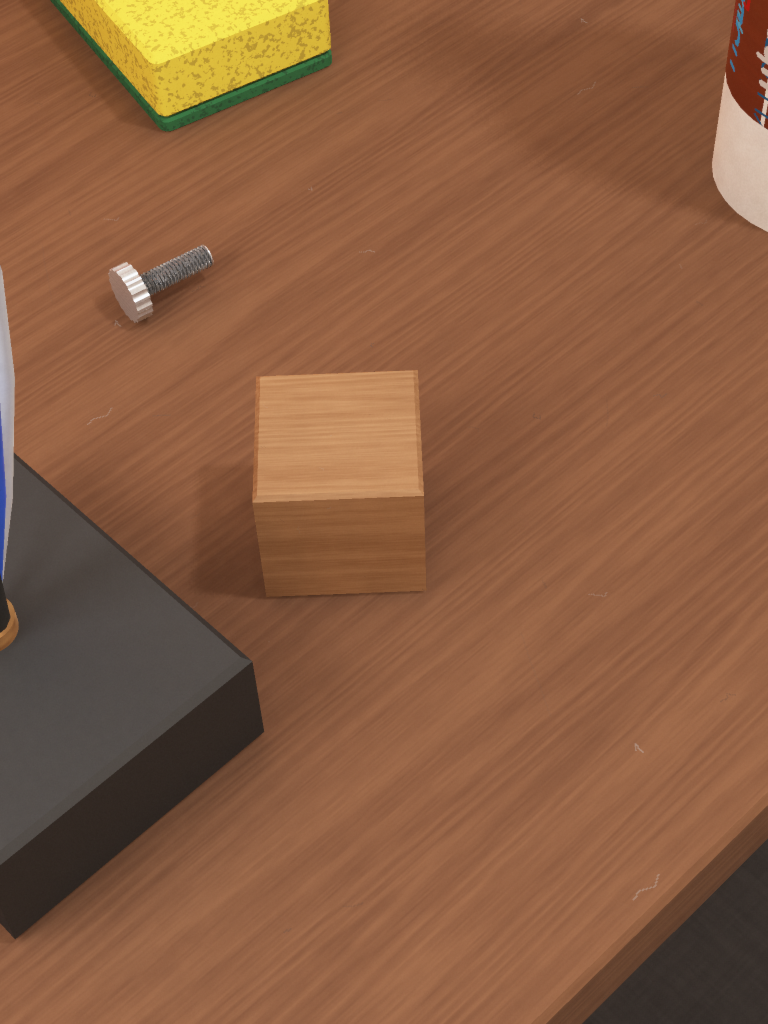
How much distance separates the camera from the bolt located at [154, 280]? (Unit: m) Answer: approx. 0.565 m
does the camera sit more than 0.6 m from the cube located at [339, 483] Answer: no
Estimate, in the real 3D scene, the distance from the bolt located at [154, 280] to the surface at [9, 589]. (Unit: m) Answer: approx. 0.147 m
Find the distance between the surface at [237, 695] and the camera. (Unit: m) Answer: approx. 0.446 m
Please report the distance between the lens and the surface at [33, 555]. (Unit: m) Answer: approx. 0.463 m
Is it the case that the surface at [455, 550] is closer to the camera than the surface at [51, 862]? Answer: no
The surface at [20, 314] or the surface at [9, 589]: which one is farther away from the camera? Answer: the surface at [20, 314]
